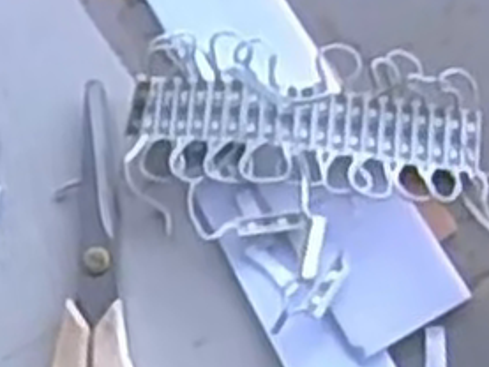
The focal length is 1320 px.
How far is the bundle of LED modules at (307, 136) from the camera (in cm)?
52.8
